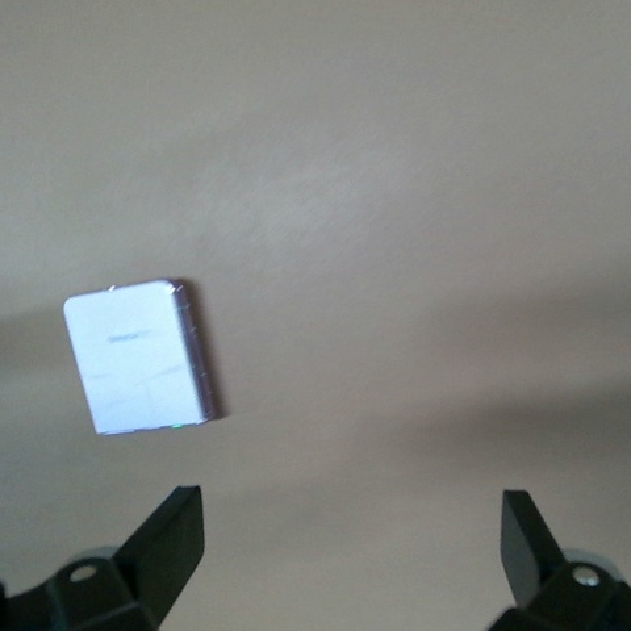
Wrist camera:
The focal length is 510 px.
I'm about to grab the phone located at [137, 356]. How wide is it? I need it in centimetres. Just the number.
7.6
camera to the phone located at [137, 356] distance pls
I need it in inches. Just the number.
11.5
